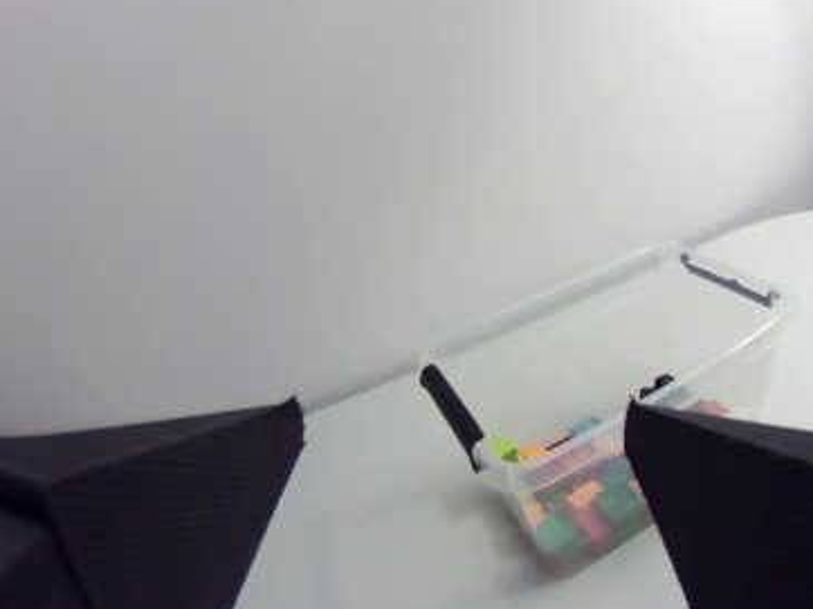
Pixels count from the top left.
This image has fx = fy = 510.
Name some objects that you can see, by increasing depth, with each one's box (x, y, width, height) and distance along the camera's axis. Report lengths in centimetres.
colorful toy block: [597, 456, 36, 29], 33.0 cm
colorful toy block: [535, 512, 51, 45], 34.5 cm
colorful toy block: [573, 506, 40, 40], 34.7 cm
colorful toy block: [595, 483, 52, 52], 35.9 cm
clear plastic storage box: [422, 245, 369, 326], 48.4 cm

